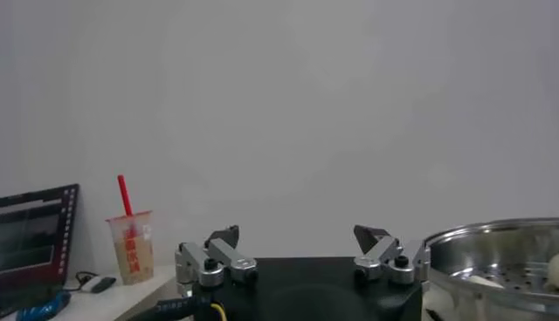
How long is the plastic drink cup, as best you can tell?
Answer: approximately 0.135 m
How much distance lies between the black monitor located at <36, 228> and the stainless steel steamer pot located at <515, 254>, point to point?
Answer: approximately 1.031 m
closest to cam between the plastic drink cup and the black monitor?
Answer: the plastic drink cup
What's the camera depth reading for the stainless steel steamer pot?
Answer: approximately 0.464 m
